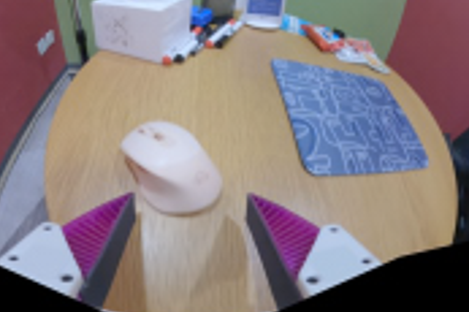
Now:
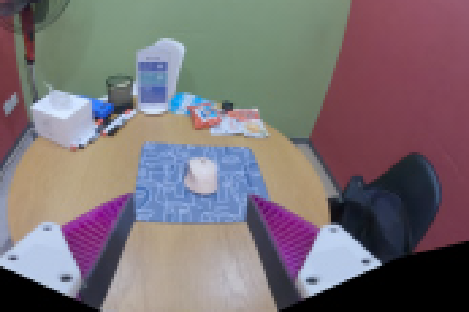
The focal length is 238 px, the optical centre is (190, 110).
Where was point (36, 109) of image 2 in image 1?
[103, 5]
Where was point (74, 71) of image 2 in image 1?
hidden
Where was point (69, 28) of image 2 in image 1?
out of view
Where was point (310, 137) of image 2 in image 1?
hidden
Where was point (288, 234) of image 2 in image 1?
on the gripper
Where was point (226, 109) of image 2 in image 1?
[340, 36]
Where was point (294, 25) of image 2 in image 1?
out of view
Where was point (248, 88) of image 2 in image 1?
hidden
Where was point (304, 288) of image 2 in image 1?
on the gripper
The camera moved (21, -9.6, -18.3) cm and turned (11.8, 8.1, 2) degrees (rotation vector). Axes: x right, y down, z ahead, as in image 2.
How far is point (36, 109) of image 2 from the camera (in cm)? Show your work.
Same point in image 1: (103, 5)
Lens distortion: too large to triangulate
Depth by eye ≈ 53.9 cm
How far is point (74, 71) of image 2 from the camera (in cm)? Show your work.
Same point in image 1: hidden, so can't triangulate
Depth by eye ≈ 147.7 cm
